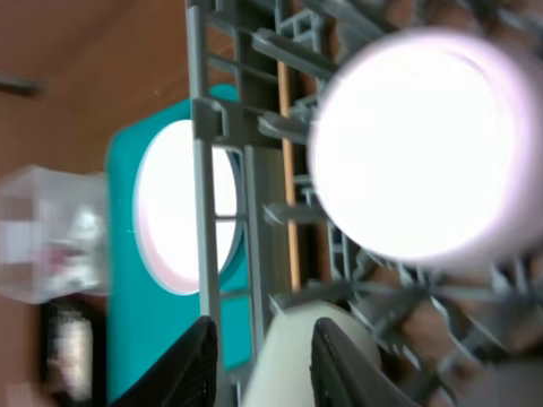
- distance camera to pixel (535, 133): 129 mm
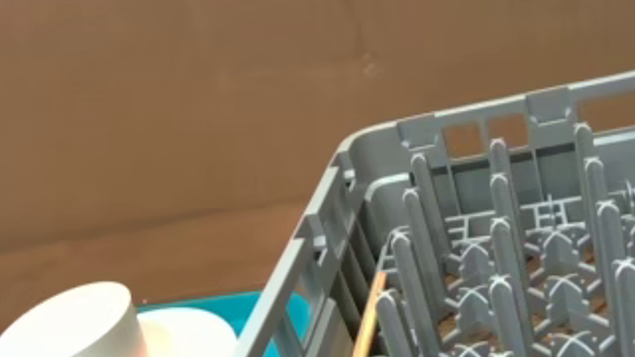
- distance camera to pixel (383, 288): 416 mm
